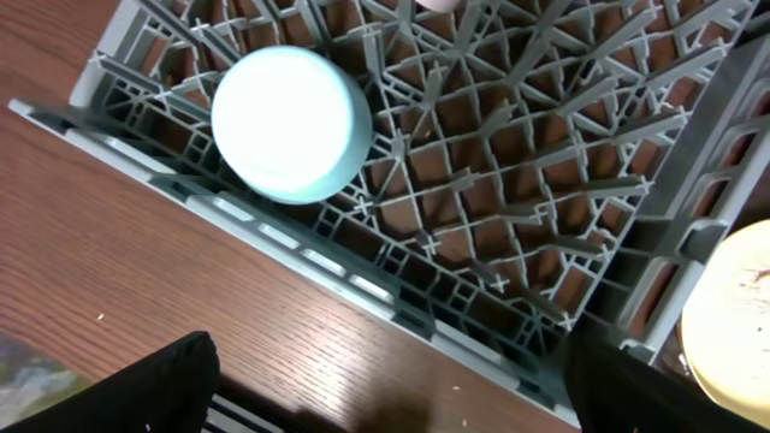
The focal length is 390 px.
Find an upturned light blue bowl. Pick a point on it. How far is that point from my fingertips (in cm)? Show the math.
Where the fingertips would meet: pixel (384, 355), depth ≈ 9.5 cm
Upturned light blue bowl: pixel (290, 124), depth ≈ 26.4 cm
Ahead = object depth - fingertip depth = 26.4 - 9.5 = 16.9 cm
Right of the fingertips ≈ -6.5 cm
Down from the fingertips ≈ -9.6 cm
Straight-line distance = √(ahead² + right² + down²) = √(16.9² + (-6.5)² + (-9.6)²) = 20.5 cm
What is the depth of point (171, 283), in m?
0.363
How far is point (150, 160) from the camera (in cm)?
28.7
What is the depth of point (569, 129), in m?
0.338
